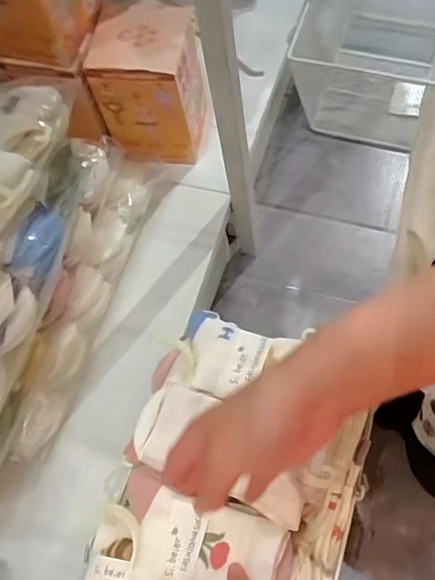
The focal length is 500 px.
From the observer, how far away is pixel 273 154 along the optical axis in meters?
0.906

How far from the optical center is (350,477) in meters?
0.461

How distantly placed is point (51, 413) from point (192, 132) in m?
0.408

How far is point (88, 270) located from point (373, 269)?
0.417m

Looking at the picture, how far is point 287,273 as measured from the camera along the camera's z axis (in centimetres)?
78.8

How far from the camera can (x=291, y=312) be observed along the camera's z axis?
0.762 meters

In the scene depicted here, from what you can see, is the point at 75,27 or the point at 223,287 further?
the point at 223,287

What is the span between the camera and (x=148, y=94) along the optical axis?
672 millimetres

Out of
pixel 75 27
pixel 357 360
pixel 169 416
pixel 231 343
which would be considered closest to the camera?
pixel 357 360

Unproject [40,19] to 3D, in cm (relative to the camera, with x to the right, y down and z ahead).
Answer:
(-18.1, -27.4, 62.0)

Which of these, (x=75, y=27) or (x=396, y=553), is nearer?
(x=396, y=553)

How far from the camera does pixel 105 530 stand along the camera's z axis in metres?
0.459

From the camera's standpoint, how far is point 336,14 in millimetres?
967

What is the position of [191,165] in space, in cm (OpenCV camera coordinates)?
(-3.1, -16.8, 77.0)

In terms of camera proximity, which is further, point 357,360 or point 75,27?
point 75,27

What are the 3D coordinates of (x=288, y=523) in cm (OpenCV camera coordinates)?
(5.9, 19.6, 38.4)

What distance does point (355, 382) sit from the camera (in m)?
0.238

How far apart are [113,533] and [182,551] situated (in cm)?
9.0

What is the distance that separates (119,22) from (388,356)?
0.598 m

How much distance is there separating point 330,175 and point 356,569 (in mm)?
626

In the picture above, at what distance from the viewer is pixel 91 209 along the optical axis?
0.645 m

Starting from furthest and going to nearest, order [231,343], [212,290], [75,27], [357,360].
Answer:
[212,290] → [75,27] → [231,343] → [357,360]

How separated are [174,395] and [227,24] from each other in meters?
0.352
